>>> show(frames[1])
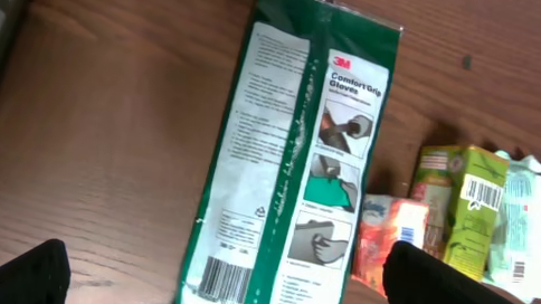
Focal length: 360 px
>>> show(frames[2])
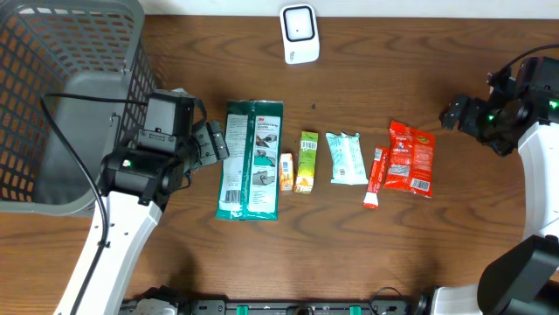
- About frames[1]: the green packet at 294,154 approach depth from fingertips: 18.7 cm
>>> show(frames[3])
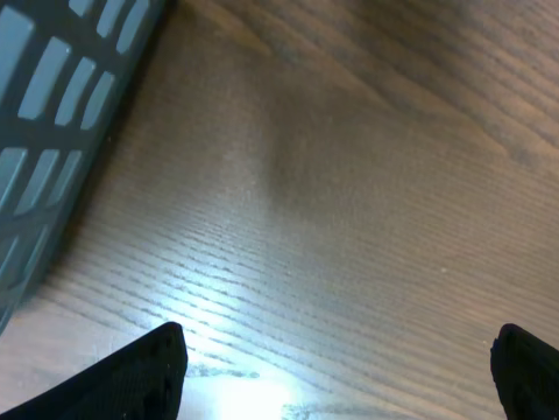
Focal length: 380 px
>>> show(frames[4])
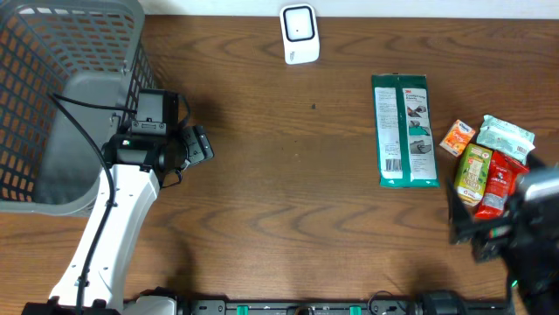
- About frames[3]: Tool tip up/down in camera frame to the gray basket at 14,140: up
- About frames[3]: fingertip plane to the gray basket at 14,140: 4.2 cm
